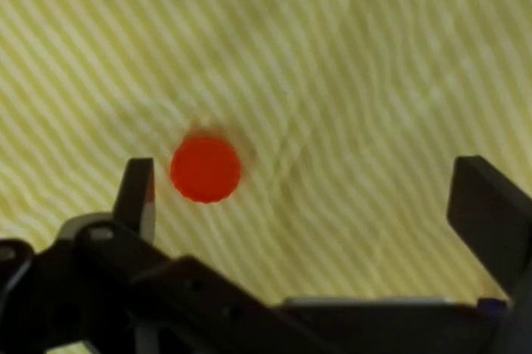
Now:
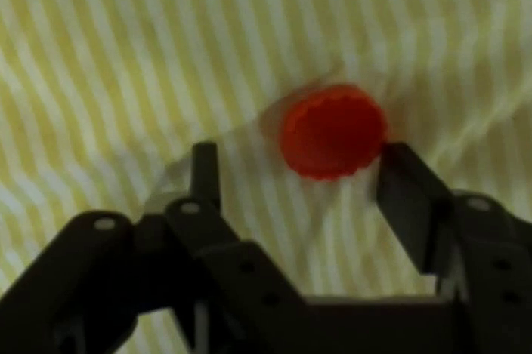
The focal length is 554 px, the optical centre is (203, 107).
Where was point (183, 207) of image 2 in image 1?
on the gripper
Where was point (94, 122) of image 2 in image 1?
[27, 185]
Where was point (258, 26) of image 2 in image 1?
[108, 100]
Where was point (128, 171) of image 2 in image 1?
[58, 209]
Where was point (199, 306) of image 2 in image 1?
on the gripper
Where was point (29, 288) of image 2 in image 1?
on the gripper
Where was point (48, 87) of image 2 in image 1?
out of view
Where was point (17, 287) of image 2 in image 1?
on the gripper
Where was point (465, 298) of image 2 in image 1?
on the gripper
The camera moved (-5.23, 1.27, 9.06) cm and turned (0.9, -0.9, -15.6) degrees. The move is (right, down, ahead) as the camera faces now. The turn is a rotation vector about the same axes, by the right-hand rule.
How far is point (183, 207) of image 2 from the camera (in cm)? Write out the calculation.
In image 1: it moves with the camera, so can't triangulate
Depth by eye ≈ 12.4 cm
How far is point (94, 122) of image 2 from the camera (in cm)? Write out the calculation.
In image 1: (27, 185)
Lens distortion: small
Without the rotation = (27, 185) rotated by (-0.9, 0.9, 15.6) degrees = (21, 144)
Parallax in x = 21 − 94 = -73 px
Pixels from centre = 21 − 203 = -182 px
Depth = (focal length × move right − pixels from centre × move ahead) ÷ parallax = (554 × (-5.23) − (-182) × 9.06) ÷ (-73) = (-2897.42 − (-1648.92)) ÷ (-73) = -1248.5 ÷ (-73) = 17.1 cm
